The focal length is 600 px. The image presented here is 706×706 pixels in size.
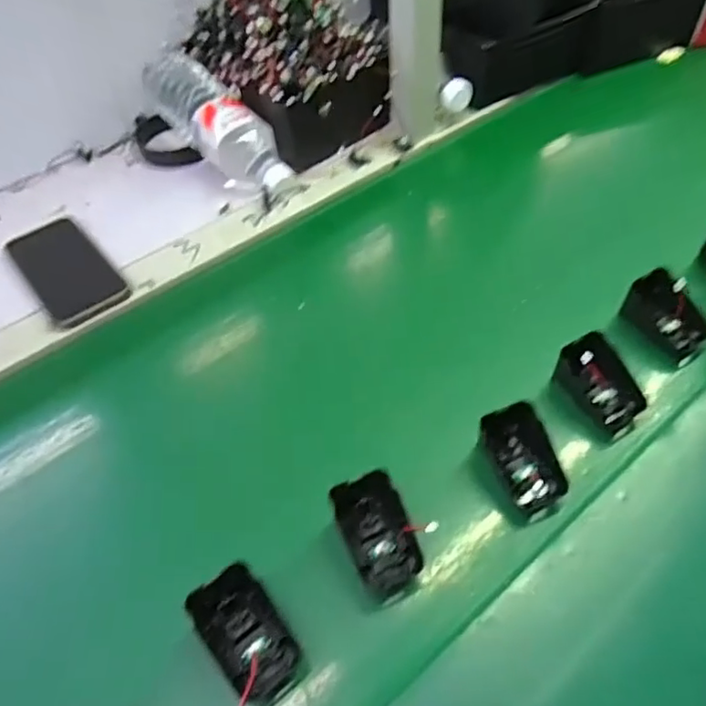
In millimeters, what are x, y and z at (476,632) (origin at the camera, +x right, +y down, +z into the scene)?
(74, 168, 359)

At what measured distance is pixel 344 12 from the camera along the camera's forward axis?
0.711 metres

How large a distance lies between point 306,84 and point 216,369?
331mm

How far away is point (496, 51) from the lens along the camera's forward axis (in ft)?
2.241

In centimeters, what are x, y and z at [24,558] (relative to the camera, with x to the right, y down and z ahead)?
(-35.9, 22.5, 65.2)

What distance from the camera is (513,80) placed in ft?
2.350

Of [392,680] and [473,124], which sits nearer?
[392,680]

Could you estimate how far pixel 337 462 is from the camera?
807mm

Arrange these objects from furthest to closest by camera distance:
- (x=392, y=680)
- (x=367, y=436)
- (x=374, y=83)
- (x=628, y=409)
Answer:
(x=367, y=436)
(x=374, y=83)
(x=628, y=409)
(x=392, y=680)

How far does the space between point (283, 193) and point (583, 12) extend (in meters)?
0.430

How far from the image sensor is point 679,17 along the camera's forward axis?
785 millimetres

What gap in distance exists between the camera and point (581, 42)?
0.746m

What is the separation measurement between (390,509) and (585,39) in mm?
665

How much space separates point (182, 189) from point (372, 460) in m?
0.441

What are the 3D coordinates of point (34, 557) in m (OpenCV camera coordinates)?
(-0.347, 0.223, 0.649)

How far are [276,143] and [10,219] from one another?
1.016 feet

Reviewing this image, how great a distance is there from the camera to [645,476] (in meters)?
0.422

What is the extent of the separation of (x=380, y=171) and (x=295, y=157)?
0.098 metres

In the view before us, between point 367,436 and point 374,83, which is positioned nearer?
point 374,83

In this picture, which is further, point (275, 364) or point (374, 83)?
point (275, 364)

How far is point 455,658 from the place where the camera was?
1.158 feet

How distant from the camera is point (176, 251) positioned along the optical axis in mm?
615

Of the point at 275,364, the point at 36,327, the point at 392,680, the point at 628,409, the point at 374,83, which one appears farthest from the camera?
the point at 275,364
